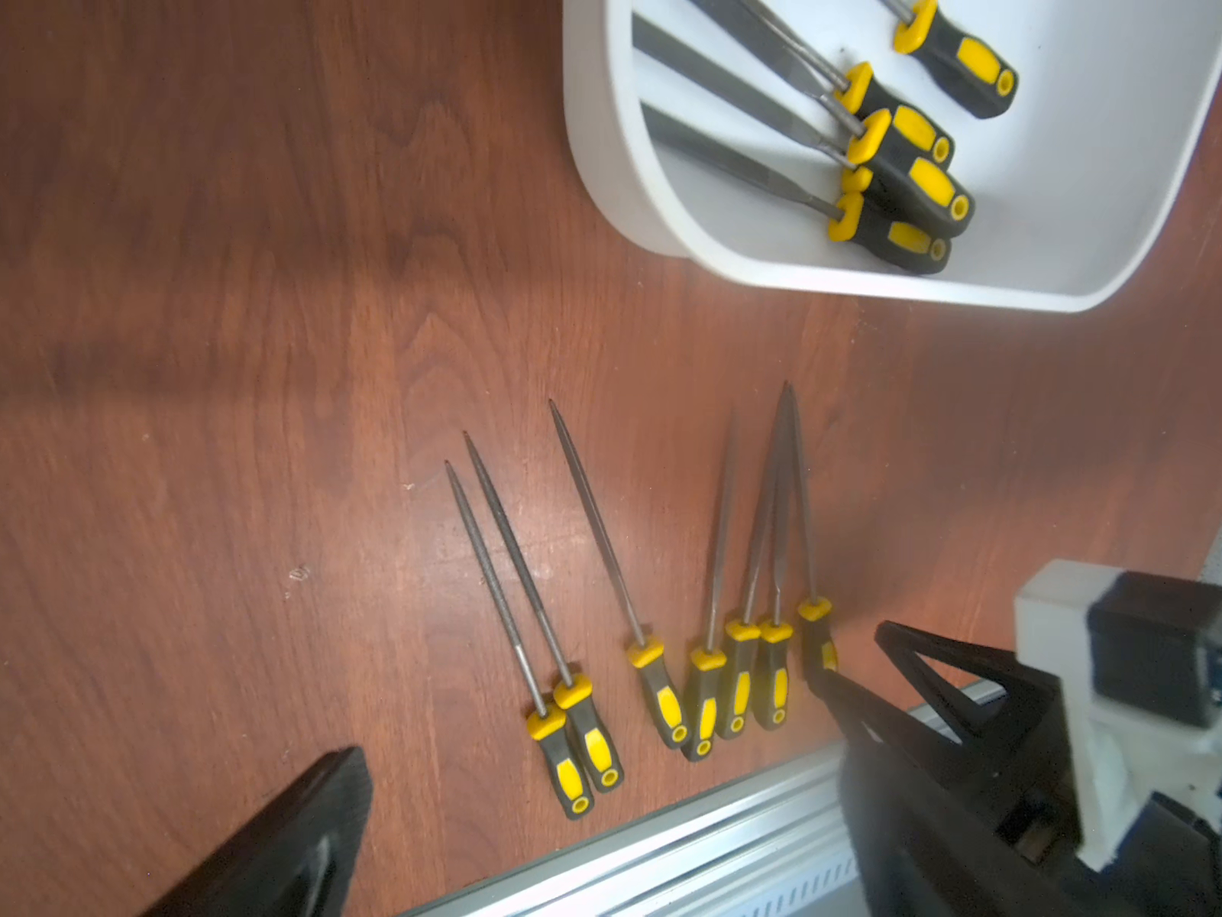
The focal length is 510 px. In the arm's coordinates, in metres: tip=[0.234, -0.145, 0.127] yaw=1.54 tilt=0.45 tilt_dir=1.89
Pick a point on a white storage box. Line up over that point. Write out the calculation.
White storage box: pixel (1071, 170)
Where the gripper would land: (482, 517)
Error right in the picture: about 0.256 m
Error up in the picture: about 0.123 m
Picture right, in the arm's axes = (cos(yaw), sin(yaw)) = (cos(1.54), sin(1.54)) = (0.031, 1.000)
Picture up, in the arm's axes = (-sin(yaw), cos(yaw)) = (-1.000, 0.031)
Move = error right * picture right + error up * picture up = 0.256 * (0.031, 1.000) + 0.123 * (-1.000, 0.031) = (-0.115, 0.260) m
Goal = tip + move = (0.234, -0.145) + (-0.115, 0.260) = (0.119, 0.115) m
Distance to move = sqrt((-0.115)^2 + 0.260^2) = 0.284 m
Lined up to begin with (within 0.02 m)? 0.284 >= 0.02, so no
